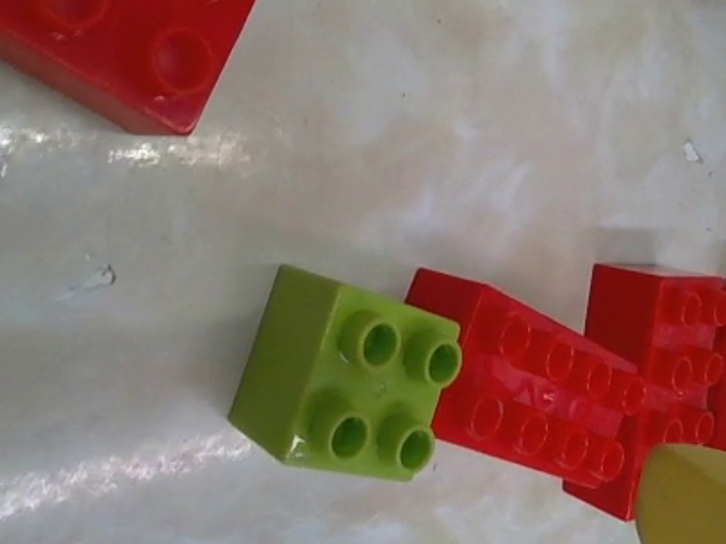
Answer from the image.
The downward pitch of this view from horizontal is 50 degrees.
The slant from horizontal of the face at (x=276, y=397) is 90 degrees.
